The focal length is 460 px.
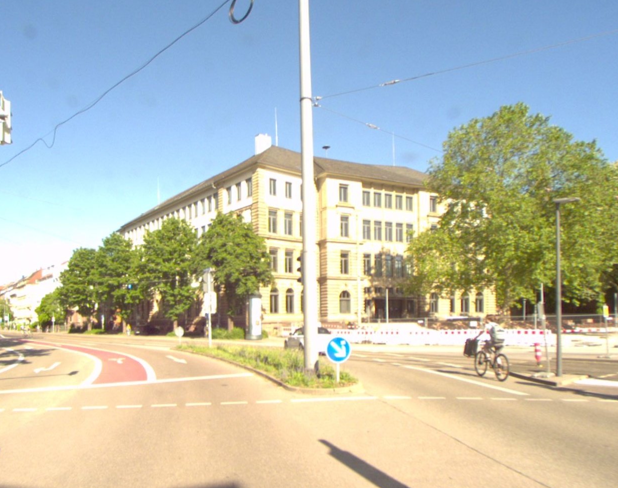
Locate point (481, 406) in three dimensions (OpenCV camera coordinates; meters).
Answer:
(3.26, 3.18, 9.18)

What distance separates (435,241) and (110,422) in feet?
134

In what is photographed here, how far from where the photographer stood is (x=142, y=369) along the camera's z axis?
52.9ft

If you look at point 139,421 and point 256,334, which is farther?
point 256,334

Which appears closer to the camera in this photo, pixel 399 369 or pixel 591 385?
pixel 591 385

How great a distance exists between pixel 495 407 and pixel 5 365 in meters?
21.0

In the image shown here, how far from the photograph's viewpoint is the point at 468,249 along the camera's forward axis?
45.6 metres

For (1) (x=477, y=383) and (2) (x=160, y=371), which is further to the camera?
(2) (x=160, y=371)

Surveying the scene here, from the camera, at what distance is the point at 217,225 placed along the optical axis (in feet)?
149

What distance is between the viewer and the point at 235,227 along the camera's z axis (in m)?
44.4

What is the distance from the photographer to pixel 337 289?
56.5 meters

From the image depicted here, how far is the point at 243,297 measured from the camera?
4546 centimetres

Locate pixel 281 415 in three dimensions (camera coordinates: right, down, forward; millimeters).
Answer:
(-499, 3085, 7942)

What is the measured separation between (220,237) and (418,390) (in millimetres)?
38065

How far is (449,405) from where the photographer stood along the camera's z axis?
9.29 meters

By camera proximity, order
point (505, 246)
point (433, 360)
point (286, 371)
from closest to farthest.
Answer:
point (286, 371)
point (433, 360)
point (505, 246)

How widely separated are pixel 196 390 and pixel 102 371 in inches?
268

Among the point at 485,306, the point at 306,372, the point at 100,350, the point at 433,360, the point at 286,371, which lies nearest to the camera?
the point at 306,372

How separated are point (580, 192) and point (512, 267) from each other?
855 cm

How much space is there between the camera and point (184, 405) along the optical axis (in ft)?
29.0

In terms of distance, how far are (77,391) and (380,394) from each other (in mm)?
7801

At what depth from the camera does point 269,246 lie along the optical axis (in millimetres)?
52661

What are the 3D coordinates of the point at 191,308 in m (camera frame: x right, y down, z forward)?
(-17.01, 9.07, 63.02)
